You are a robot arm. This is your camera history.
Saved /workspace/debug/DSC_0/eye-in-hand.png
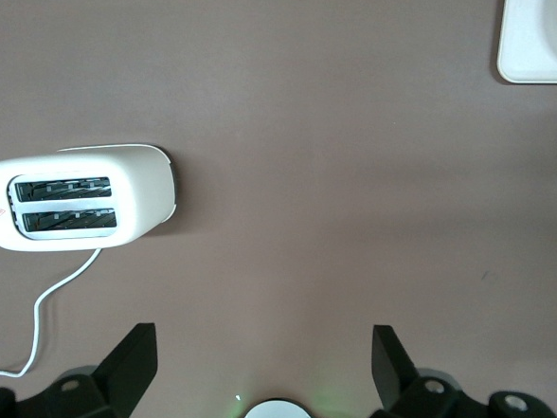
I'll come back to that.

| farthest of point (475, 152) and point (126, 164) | Point (475, 152). |
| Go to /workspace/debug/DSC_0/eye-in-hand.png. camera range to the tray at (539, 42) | 548 mm. |
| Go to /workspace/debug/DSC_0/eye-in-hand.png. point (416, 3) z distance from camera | 547 mm. |
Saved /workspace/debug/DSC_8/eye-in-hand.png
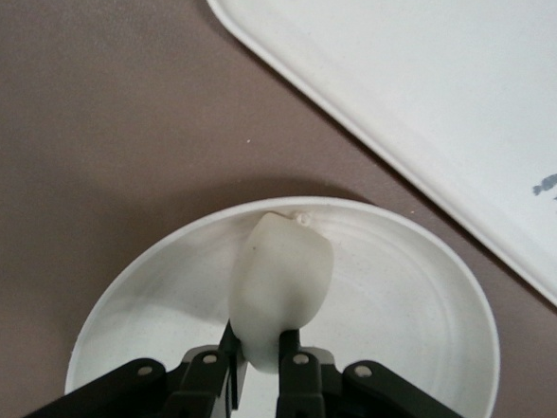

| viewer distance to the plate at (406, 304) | 177 mm. |
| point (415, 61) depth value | 151 mm. |
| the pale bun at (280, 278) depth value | 136 mm. |
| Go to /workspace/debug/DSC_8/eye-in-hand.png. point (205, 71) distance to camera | 147 mm. |
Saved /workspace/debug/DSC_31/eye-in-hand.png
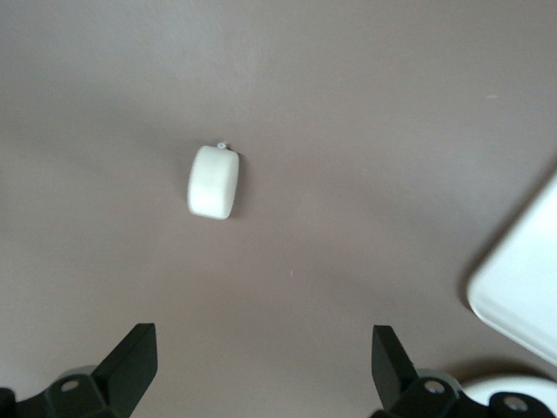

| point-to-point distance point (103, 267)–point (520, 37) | 441 mm. |
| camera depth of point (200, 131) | 337 mm. |
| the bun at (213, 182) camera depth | 311 mm. |
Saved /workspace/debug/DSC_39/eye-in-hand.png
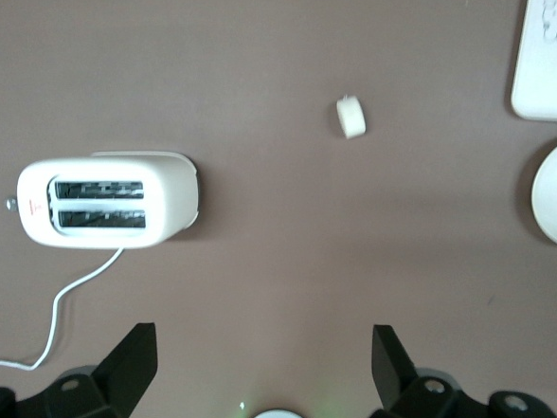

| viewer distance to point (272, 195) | 651 mm. |
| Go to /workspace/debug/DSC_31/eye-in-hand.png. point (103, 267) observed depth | 377 mm. |
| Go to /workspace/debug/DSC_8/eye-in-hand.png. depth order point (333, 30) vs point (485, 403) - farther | Point (485, 403). |
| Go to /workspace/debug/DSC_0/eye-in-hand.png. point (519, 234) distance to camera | 618 mm. |
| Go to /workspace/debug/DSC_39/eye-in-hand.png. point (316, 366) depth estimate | 701 mm. |
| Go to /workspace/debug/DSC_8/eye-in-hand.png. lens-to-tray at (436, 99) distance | 155 mm. |
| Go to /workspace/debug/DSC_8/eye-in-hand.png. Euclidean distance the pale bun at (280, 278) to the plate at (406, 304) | 77 mm. |
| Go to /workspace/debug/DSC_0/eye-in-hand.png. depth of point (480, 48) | 557 mm. |
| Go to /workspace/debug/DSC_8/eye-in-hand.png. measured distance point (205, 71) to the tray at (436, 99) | 98 mm. |
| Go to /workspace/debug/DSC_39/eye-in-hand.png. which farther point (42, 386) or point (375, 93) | Point (42, 386). |
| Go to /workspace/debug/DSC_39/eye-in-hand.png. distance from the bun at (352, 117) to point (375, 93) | 70 mm. |
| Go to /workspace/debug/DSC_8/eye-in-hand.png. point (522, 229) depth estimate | 174 mm. |
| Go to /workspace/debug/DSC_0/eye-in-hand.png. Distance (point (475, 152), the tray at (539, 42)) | 186 mm. |
